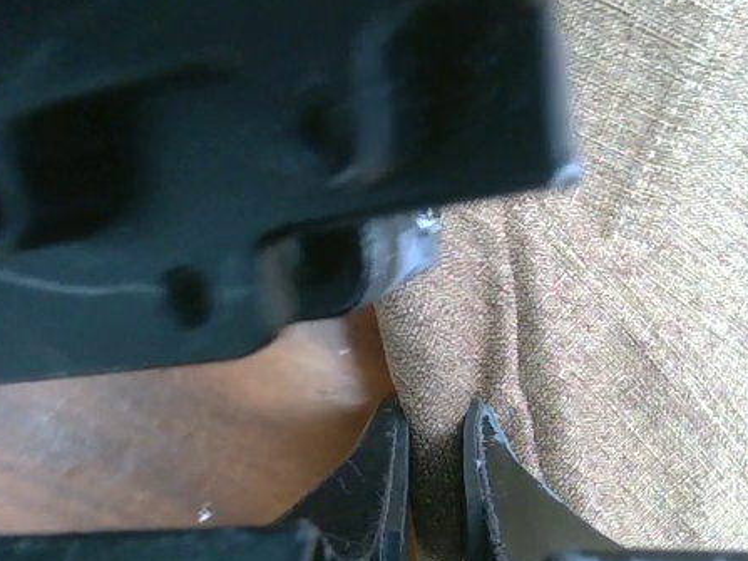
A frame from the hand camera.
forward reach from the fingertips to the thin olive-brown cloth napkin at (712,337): 29 mm
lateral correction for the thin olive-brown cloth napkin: Right 72 mm
